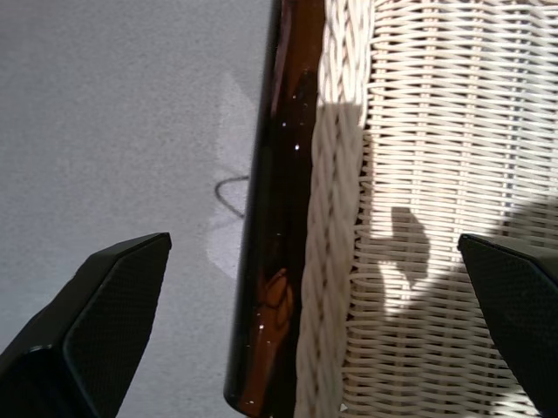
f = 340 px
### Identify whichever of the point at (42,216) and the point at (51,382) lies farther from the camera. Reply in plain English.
For the point at (42,216) versus the point at (51,382), the deeper object is the point at (42,216).

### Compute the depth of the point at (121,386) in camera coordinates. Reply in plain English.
The z-distance from the camera to the point at (121,386) is 3.2 inches.

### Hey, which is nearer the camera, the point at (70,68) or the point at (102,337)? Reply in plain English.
Of the point at (70,68) and the point at (102,337), the one in front from the camera's view is the point at (102,337).

